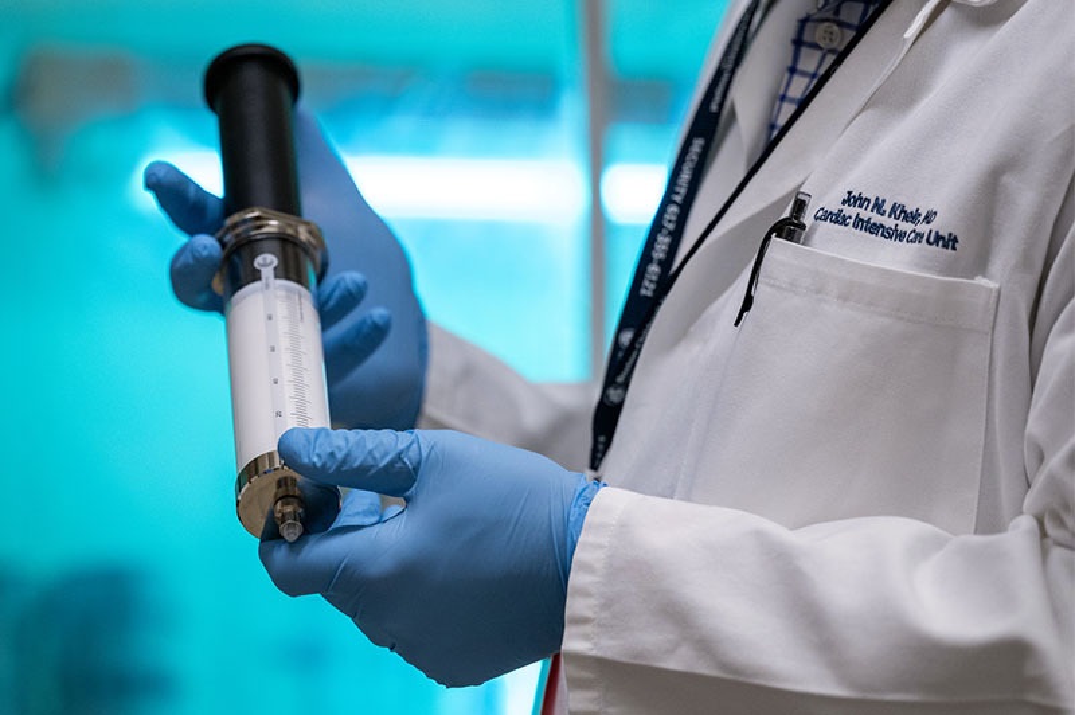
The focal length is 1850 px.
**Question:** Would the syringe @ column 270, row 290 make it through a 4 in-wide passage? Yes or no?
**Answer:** yes

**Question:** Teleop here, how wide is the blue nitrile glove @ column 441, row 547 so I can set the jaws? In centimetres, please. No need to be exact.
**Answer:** It's about 11 cm across.

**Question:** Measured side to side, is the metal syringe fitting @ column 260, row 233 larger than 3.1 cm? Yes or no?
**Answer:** yes

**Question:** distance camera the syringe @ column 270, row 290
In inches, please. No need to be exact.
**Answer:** About 38 in.

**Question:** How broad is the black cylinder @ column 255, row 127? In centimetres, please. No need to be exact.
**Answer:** Best guess: 4 cm.

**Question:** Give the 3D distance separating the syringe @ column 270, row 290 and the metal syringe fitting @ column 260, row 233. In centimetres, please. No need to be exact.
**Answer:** Somewhere around 5 cm.

